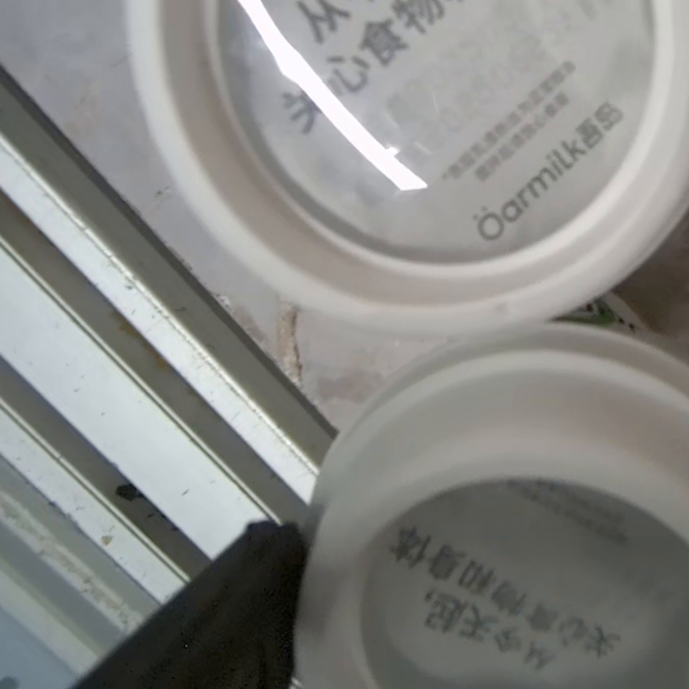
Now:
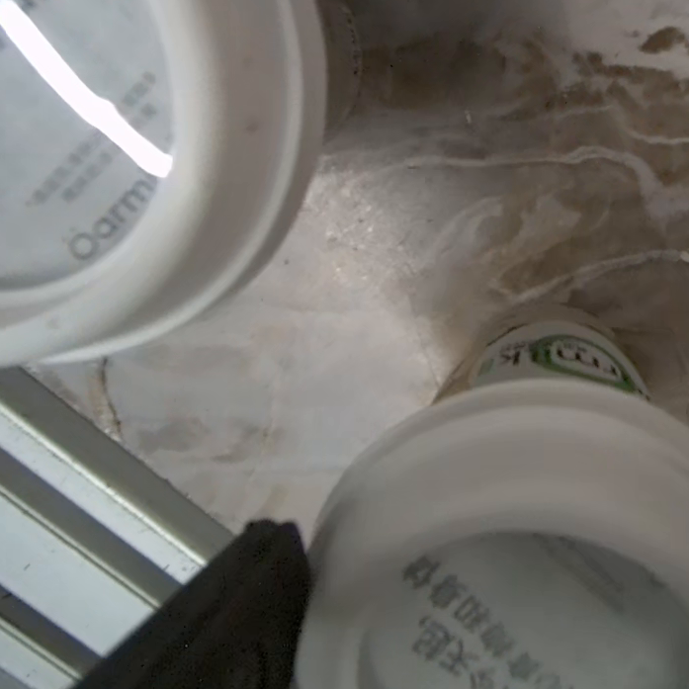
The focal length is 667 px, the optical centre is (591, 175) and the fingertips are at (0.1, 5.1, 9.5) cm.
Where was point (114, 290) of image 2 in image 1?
[562, 288]
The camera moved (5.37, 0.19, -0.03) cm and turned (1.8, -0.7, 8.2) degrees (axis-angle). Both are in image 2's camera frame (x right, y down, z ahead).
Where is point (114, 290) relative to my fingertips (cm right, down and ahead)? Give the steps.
In image 1: (562, 288)
Lens distortion: small
Without the rotation = (562, 288) rotated by (-1.8, 0.7, -8.2) degrees = (588, 312)
Shift in x = 588 - 114 = 474 px
Pixels from centre = 588 - 591 = -3 px
Depth = (focal length · move right - pixels from centre · move ahead) / shift = (667 · 5.37 - (-3) · (-0.03)) / 474 = (3581.79 - 0.09) / 474 = 3581.7 / 474 = 7.6 cm
Right of the camera = (x - centre x) · depth / focal length = (114 - 591) · 7.6 / 667 = -5.4 cm
Down from the camera = (y - centre y) · depth / focal length = (290 - 175) · 7.6 / 667 = 1.3 cm
Offset = (right, down, depth) - fingertips = (-5.4, 1.3, 7.6) - (0.1, 5.1, 9.5) = (-5.5, -3.8, -1.9) cm
If I closed now, would that point be between the fingertips? no
